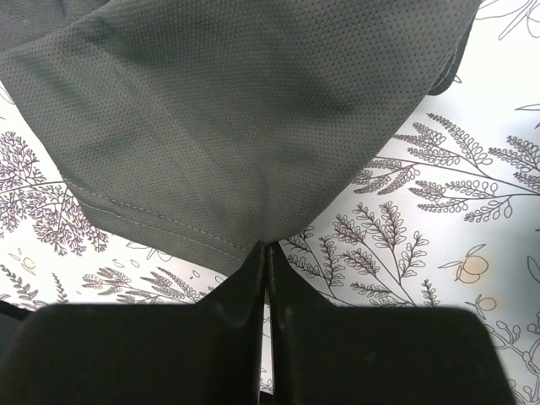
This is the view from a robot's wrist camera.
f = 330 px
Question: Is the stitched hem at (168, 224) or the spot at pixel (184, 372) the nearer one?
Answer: spot at pixel (184, 372)

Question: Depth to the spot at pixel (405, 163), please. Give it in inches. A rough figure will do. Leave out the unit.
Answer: 5

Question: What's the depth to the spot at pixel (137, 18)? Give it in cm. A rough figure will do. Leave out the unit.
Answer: 12

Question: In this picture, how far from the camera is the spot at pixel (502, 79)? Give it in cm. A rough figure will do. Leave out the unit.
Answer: 11

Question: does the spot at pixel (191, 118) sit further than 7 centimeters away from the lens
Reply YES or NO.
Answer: YES.

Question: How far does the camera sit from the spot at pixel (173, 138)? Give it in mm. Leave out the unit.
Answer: 141

